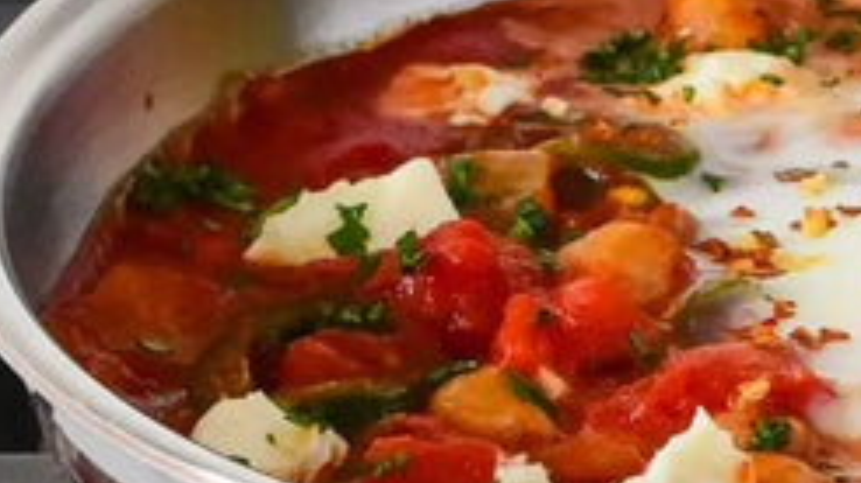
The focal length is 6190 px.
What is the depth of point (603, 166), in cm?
72.2
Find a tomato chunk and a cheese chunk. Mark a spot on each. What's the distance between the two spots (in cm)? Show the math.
Tomato chunk: pixel (705, 390), depth ≈ 66.3 cm
Cheese chunk: pixel (376, 208), depth ≈ 70.0 cm
Difference in the image plane ≈ 4.5 cm
Depth difference = 70.0 - 66.3 = 3.7 cm
Distance = sqrt(difference in the image plane^2 + depth difference^2) = sqrt(4.5^2 + 3.7^2) = 5.8 cm
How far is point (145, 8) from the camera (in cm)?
68.7
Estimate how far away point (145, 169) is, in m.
0.71
